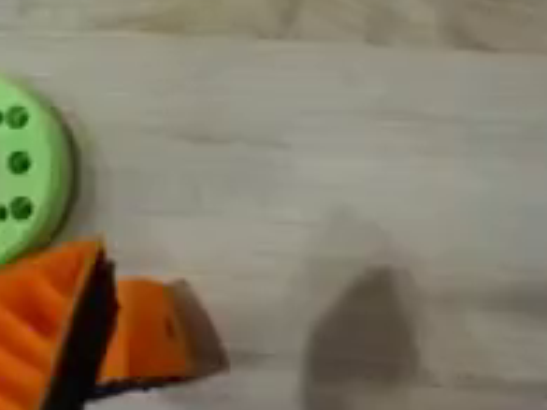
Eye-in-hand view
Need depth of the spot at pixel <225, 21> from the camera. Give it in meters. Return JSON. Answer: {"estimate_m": 0.442}
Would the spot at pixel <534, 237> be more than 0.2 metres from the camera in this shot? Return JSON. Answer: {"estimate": true}
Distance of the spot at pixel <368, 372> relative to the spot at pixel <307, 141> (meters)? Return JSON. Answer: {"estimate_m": 0.098}
